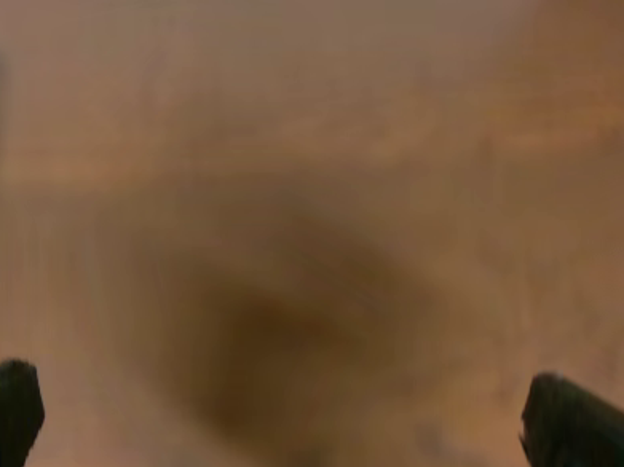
In this picture, how far from the camera is point (516, 66)? A rough figure will do.
=> That's 49 cm.
In this picture, how far from the camera is point (182, 418)? A rough figure will do.
=> That's 27 cm.
In this picture, how far from the camera is point (401, 93)? A rough figure will do.
=> That's 44 cm.
In this picture, how far from the camera is point (327, 238)? A rough figure will do.
=> That's 35 cm.
